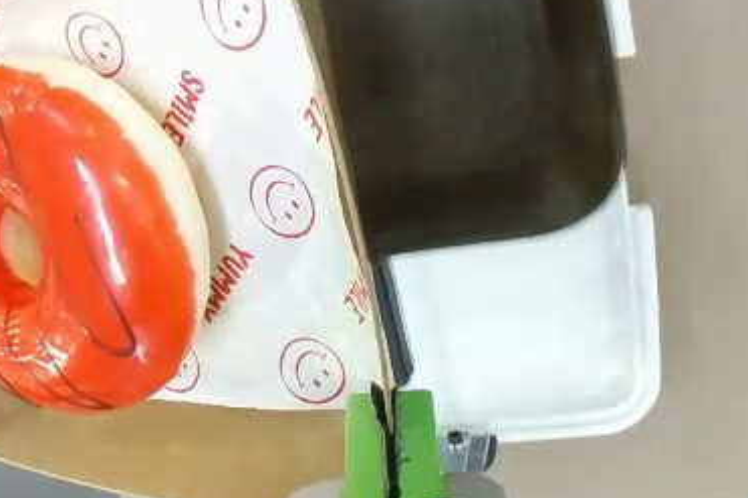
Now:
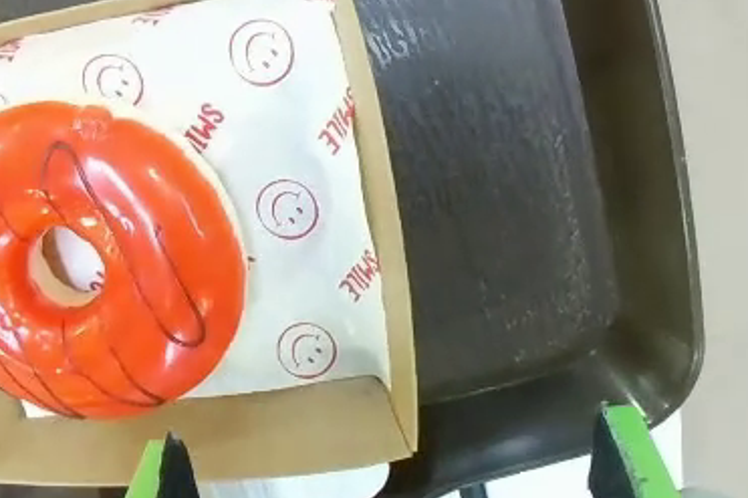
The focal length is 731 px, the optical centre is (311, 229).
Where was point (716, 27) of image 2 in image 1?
out of view
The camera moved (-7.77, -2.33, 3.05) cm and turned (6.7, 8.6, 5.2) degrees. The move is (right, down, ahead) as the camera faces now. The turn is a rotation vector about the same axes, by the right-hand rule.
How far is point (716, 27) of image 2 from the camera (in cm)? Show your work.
Match in image 1: out of view, so can't triangulate
Depth by eye ≈ 41.2 cm
